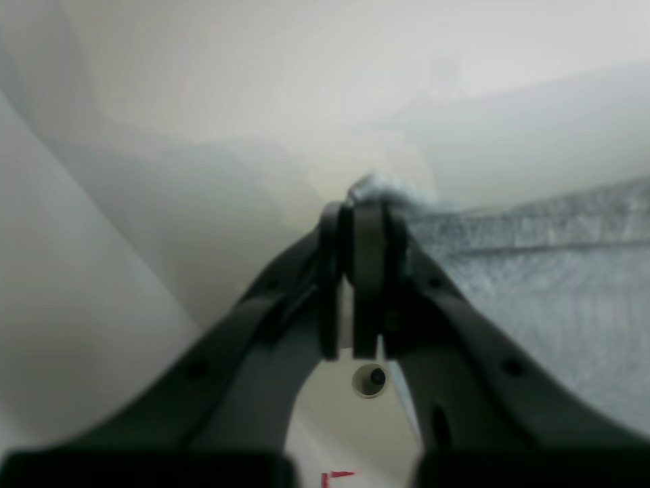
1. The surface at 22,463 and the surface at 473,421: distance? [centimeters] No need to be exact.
Approx. 6 centimeters.
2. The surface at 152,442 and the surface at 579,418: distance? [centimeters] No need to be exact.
Approx. 6 centimeters.
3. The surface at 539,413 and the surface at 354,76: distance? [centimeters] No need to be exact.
Approx. 42 centimeters.
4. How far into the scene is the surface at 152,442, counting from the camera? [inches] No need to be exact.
Approx. 2 inches.
